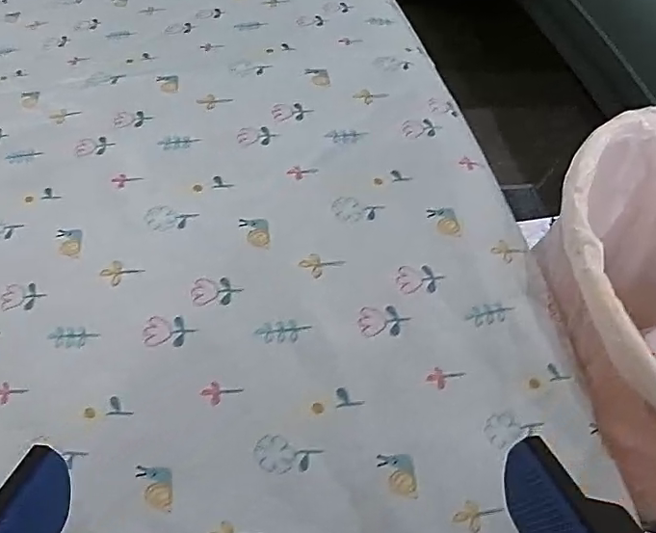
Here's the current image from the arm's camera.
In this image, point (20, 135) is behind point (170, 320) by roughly 2.8 inches.
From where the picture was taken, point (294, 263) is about 11.2 inches away.
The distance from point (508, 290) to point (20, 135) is 11.8 inches.
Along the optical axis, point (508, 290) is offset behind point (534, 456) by 7.0 inches.
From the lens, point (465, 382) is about 10.0 inches away.
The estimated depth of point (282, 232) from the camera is 11.6 inches.
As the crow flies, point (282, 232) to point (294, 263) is 0.8 inches.
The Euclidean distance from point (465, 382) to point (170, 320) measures 5.3 inches.
